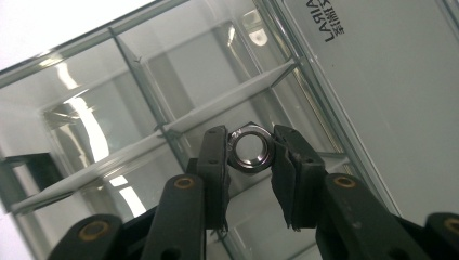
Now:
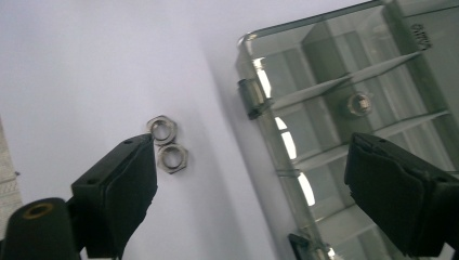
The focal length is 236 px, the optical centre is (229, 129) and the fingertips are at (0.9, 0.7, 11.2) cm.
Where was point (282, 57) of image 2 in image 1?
[113, 88]
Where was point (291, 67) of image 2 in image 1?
[129, 101]
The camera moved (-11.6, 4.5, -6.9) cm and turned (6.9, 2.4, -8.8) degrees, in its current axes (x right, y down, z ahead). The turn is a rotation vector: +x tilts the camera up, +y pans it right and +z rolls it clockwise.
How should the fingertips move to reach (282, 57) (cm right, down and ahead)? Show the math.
Same point in image 1: (113, 88)
Lens distortion: small
Without the rotation = (113, 88) rotated by (-6.9, -2.4, 8.8) degrees = (108, 98)
Disparity in x = 108 − 282 = -174 px
Pixels from centre = 108 − 229 = -121 px
Depth = (focal length × move right − pixels from centre × move ahead) ÷ disparity = (236 × (-11.6) − (-121) × (-6.9)) ÷ (-174) = (-2737.6 − 834.9) ÷ (-174) = -3572.5 ÷ (-174) = 20.5 cm
Right of the camera = (x − centre x) × depth ÷ focal length = (282 − 229) × 20.5 ÷ 236 = 4.6 cm
Down from the camera = (y − centre y) × depth ÷ focal length = (57 − 129) × 20.5 ÷ 236 = -6.3 cm
Offset = (right, down, depth) − fingertips = (4.6, -6.3, 20.5) − (0.9, 0.7, 11.2) = (3.7, -7.0, 9.3) cm
Between the fingers? no
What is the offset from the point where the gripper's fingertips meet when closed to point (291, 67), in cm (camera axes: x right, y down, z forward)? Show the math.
Same point in image 1: (129, 101)
Lens distortion: small
Without the rotation = (129, 101) rotated by (-6.9, -2.4, 8.8) degrees = (122, 113)
Disparity in x = 122 − 291 = -169 px
Pixels from centre = 122 − 229 = -107 px
Depth = (focal length × move right − pixels from centre × move ahead) ÷ disparity = (236 × (-11.6) − (-107) × (-6.9)) ÷ (-169) = (-2737.6 − 738.3) ÷ (-169) = -3475.9 ÷ (-169) = 20.6 cm
Right of the camera = (x − centre x) × depth ÷ focal length = (291 − 229) × 20.6 ÷ 236 = 5.4 cm
Down from the camera = (y − centre y) × depth ÷ focal length = (67 − 129) × 20.6 ÷ 236 = -5.4 cm
Offset = (right, down, depth) − fingertips = (5.4, -5.4, 20.6) − (0.9, 0.7, 11.2) = (4.5, -6.1, 9.4) cm
Between the fingers? no
